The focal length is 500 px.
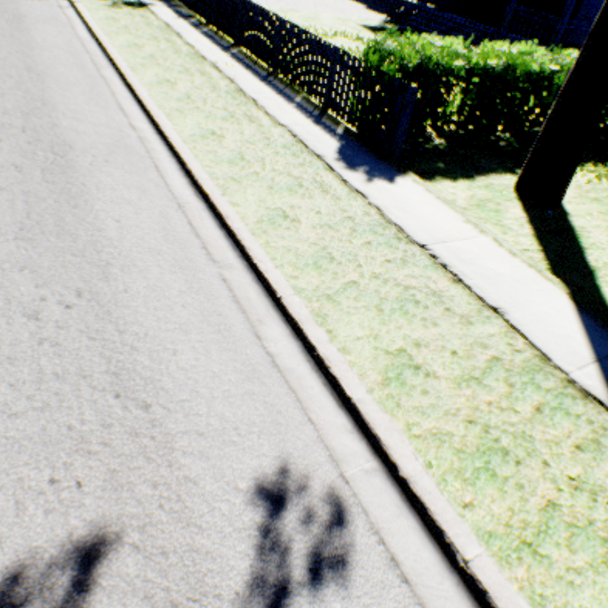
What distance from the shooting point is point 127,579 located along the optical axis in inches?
115

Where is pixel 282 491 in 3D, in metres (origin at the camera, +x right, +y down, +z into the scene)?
(-0.13, 1.23, 3.45)

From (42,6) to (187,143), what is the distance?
9.70 m

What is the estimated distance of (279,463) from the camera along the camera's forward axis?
3.60 meters

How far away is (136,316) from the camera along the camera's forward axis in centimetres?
453

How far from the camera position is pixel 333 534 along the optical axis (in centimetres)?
327

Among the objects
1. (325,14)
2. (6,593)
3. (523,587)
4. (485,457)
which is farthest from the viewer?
(325,14)

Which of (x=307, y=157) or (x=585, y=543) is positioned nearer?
(x=585, y=543)

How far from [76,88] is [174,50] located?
3.64 metres

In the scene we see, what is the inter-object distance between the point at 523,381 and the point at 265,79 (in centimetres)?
904

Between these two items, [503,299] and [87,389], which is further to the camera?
[503,299]

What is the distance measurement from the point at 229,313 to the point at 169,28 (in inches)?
463

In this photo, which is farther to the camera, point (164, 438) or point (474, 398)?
point (474, 398)

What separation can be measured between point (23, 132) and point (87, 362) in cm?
473

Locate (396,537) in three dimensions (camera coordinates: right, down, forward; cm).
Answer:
(61, 149, 331)

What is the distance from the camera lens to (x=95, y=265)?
4.99 meters

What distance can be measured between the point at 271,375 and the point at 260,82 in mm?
8375

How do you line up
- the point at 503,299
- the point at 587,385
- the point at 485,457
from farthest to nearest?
the point at 503,299 > the point at 587,385 > the point at 485,457

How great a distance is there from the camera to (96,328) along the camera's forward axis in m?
4.34

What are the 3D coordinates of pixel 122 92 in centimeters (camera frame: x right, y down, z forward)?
(-330, -392, 901)

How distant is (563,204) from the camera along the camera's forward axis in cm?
808

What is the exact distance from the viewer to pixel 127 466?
11.3 feet

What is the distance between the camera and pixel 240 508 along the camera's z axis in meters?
3.32
